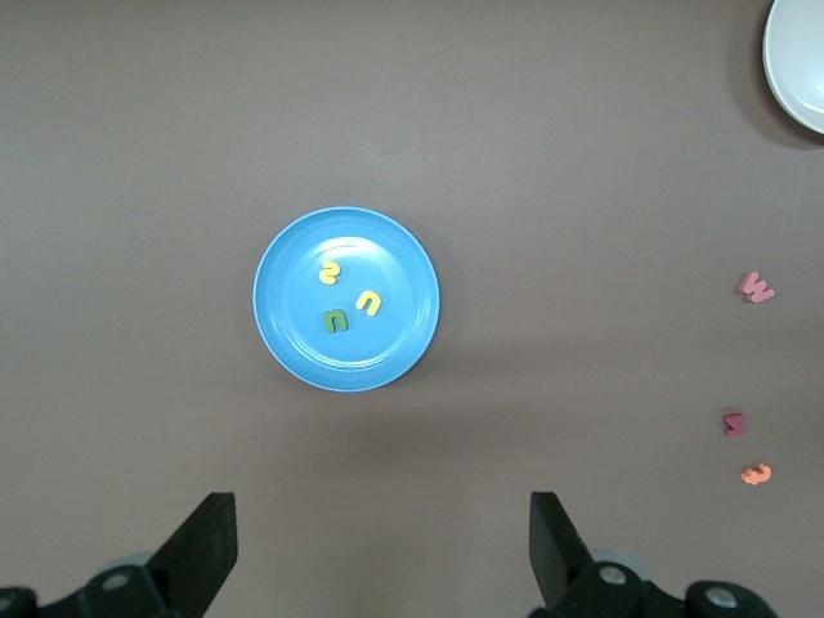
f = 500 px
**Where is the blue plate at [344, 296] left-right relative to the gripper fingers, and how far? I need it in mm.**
left: 68 millimetres

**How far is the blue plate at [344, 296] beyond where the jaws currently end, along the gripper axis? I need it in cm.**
38.7 centimetres

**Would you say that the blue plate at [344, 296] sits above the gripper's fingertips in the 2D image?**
yes

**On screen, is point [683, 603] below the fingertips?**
yes

